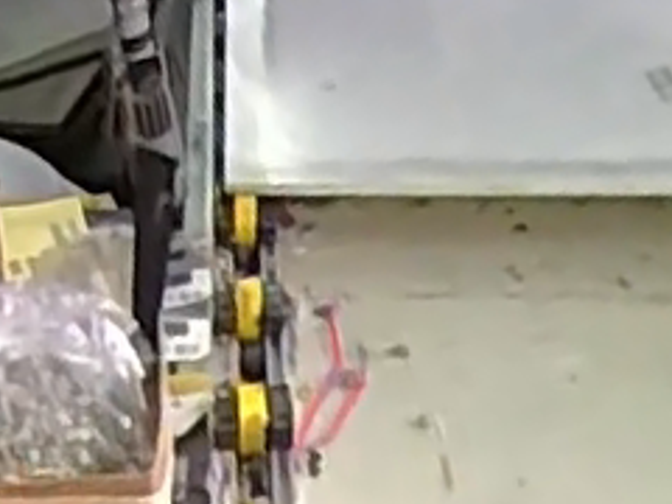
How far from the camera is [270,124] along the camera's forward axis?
1.464 meters

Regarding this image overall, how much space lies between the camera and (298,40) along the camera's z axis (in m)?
1.681

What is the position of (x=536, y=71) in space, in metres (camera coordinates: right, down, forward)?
(0.200, -0.181, 1.596)

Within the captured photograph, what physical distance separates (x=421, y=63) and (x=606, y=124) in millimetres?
236

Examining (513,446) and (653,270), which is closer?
(513,446)

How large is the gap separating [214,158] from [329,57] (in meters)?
0.323

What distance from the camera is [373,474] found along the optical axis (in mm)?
1084

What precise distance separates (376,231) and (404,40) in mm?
352

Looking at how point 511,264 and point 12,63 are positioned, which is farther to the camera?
point 12,63

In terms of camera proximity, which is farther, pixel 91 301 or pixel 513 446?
pixel 513 446

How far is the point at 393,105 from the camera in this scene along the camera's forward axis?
1519mm

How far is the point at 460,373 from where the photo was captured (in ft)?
3.961

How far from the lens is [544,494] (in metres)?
1.073

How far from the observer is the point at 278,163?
4.424ft

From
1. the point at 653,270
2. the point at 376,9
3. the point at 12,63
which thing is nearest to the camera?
the point at 653,270

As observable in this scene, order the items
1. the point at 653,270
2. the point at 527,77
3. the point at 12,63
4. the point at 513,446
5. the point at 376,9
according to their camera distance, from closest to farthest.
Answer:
1. the point at 513,446
2. the point at 653,270
3. the point at 527,77
4. the point at 376,9
5. the point at 12,63

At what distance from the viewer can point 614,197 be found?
54.78 inches

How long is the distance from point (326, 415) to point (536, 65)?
0.577m

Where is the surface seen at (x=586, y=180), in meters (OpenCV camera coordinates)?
(0.219, -0.062, 1.394)

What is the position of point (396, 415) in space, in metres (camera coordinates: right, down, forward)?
(0.043, 0.118, 1.151)

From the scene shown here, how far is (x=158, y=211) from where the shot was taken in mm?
932

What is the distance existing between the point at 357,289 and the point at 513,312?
0.139 metres

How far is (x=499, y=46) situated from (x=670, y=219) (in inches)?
13.67
